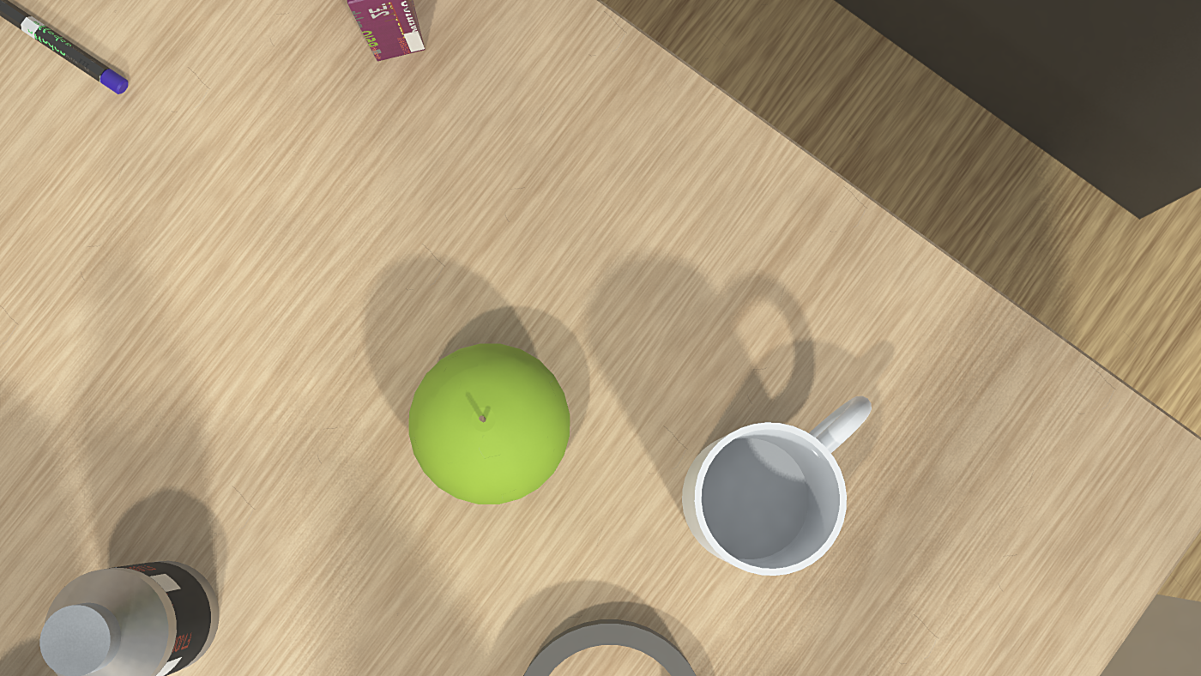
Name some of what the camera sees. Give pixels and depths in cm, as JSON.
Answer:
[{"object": "bottle", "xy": [130, 621], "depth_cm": 59.3}]

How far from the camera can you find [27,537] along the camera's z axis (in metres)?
0.69

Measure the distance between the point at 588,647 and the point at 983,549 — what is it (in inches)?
8.27

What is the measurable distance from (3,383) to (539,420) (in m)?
0.29

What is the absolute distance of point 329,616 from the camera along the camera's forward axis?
688 mm

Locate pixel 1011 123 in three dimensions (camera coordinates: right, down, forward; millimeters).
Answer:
(420, -219, 1373)

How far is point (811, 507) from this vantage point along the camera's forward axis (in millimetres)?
678

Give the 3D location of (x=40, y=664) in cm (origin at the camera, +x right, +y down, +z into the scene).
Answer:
(-28.5, 16.6, 68.6)

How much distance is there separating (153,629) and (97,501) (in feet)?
0.40

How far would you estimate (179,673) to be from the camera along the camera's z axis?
2.248 feet

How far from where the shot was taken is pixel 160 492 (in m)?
0.70

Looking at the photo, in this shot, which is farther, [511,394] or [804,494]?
[804,494]

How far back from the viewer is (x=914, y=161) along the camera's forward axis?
137.8cm

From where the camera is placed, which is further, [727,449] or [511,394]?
[727,449]

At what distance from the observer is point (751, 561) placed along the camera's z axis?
663mm

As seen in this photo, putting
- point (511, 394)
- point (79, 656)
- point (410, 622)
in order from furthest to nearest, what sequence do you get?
point (410, 622) > point (511, 394) > point (79, 656)

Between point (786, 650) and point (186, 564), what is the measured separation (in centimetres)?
31.1

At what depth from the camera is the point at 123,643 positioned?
58.8 centimetres
